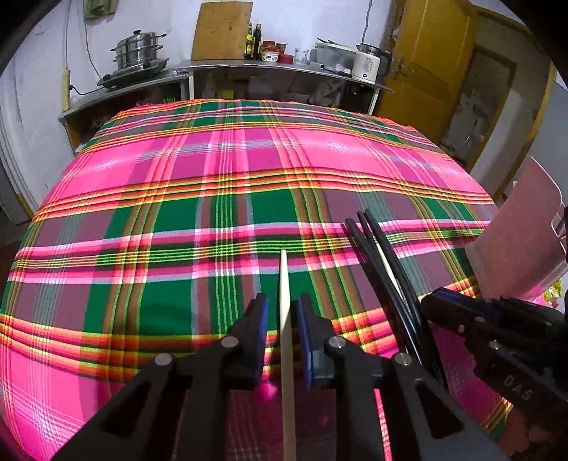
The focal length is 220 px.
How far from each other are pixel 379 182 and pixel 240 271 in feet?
0.59

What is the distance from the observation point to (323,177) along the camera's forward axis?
202mm

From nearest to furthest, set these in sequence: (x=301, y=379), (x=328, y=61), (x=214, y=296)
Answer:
(x=301, y=379)
(x=214, y=296)
(x=328, y=61)

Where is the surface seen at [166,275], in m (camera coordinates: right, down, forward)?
(-0.074, 0.020, 0.127)

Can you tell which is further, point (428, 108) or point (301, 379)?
point (428, 108)

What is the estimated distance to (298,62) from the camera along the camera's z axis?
101.1 cm

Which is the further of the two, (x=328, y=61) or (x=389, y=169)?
(x=328, y=61)

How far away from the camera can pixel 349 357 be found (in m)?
0.07

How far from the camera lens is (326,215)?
0.572 feet

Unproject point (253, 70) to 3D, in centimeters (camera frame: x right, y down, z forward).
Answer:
(-16.4, -104.0, 99.8)

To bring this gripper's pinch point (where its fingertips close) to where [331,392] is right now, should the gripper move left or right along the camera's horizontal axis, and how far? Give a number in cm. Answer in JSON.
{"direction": "right", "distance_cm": 2.8}

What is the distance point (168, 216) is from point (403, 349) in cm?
19.6

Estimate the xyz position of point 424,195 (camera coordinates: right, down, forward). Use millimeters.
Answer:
(183, -62, 229)

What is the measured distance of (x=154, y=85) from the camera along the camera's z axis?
648 mm

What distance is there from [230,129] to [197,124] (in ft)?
0.20

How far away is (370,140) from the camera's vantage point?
1.003 ft

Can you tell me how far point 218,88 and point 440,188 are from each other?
4.205ft

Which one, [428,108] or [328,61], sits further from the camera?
[428,108]

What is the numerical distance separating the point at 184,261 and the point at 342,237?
117 millimetres

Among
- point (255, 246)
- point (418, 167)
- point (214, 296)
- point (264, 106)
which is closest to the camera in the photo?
point (214, 296)

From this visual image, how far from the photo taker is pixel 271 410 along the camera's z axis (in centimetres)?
9.0

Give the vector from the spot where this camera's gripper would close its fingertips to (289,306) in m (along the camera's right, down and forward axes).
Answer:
(0.006, 0.002, -0.005)

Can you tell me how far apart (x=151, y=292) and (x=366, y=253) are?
15.2 cm

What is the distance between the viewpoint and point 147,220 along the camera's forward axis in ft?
0.49

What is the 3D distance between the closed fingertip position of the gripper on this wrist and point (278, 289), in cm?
0.7

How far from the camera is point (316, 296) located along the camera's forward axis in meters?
0.13

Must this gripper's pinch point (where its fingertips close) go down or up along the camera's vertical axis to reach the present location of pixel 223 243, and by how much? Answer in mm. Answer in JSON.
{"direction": "up", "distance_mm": 35}
